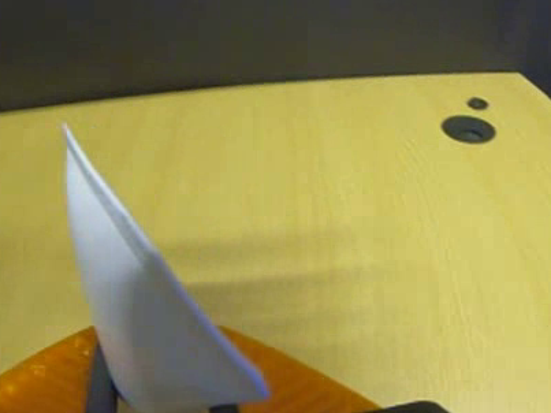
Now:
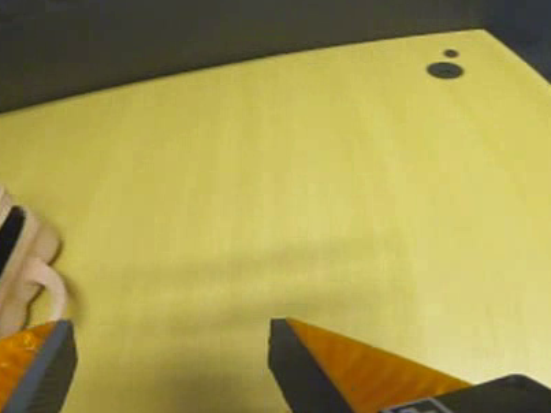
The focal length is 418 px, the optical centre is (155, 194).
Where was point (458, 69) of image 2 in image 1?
[486, 127]
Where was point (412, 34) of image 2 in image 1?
[427, 73]
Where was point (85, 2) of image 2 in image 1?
out of view
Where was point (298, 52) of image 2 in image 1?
[257, 82]
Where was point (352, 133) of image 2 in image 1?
[308, 221]
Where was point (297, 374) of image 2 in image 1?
on the gripper
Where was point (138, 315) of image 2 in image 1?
out of view
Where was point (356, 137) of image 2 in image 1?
[313, 229]
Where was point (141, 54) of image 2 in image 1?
[37, 67]
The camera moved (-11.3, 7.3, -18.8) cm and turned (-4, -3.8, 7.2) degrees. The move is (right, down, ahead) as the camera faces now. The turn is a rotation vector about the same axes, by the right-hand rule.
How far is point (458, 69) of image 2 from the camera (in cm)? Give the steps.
In image 1: (486, 127)
Lens distortion: too large to triangulate
Estimated depth ≈ 48.1 cm
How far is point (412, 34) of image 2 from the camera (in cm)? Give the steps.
In image 1: (427, 73)
Lens distortion: too large to triangulate
Estimated depth ≈ 56.1 cm
